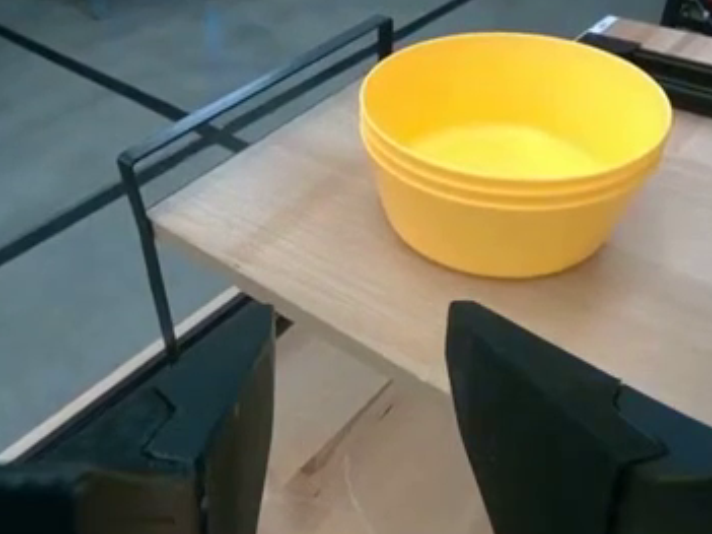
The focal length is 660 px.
Query: In this image, is the yellow bowl near (516, 122) narrower than 0.04 m? True or false?
Result: False.
Query: Find the distance between the yellow bowl near (516, 122) and the camera. In m, please.
Result: Around 0.312 m.
